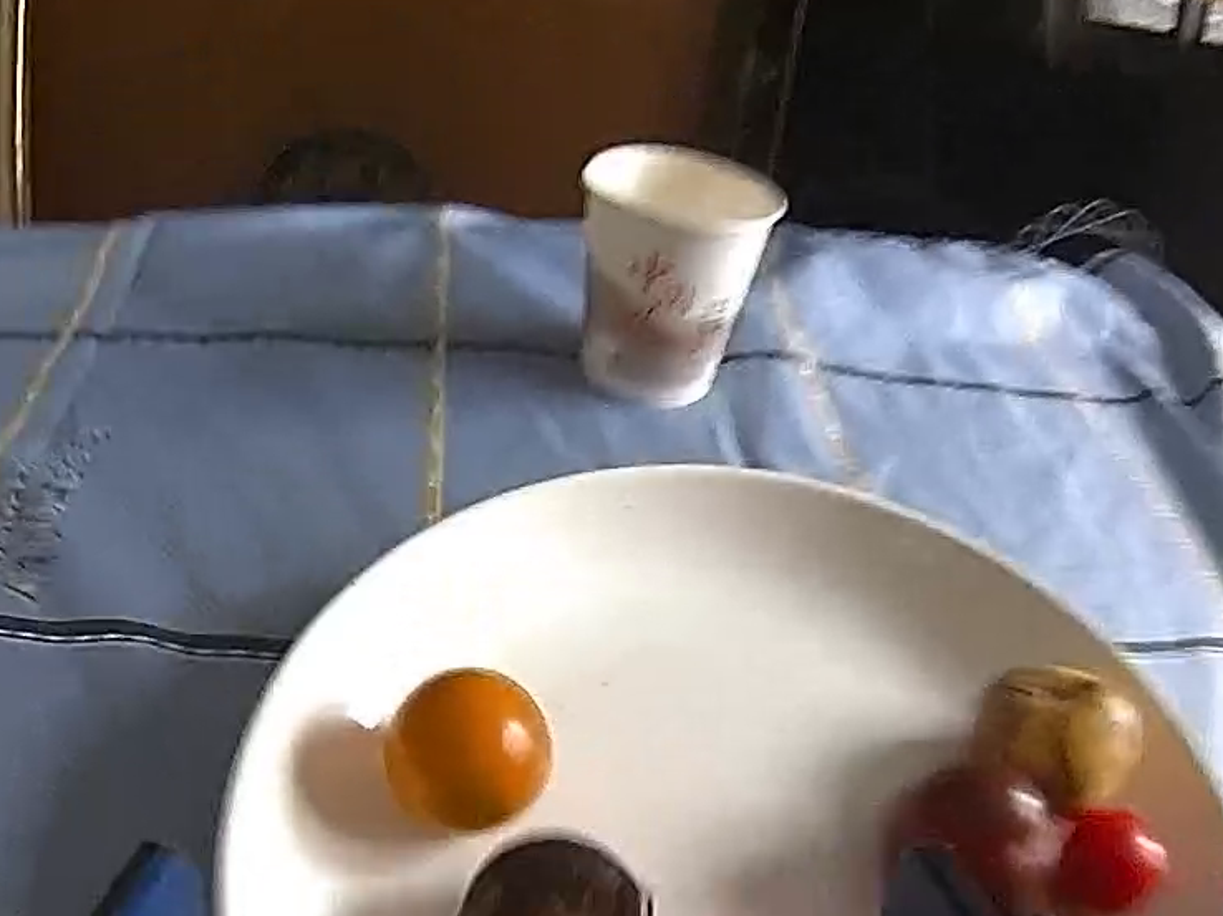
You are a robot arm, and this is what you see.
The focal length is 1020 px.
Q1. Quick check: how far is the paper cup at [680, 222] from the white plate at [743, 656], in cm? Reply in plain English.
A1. The distance separating the paper cup at [680, 222] and the white plate at [743, 656] is roughly 14.9cm.

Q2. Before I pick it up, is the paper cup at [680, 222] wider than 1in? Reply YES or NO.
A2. YES

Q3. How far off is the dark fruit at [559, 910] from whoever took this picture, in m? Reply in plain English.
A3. The range from the camera to the dark fruit at [559, 910] is 0.199m.

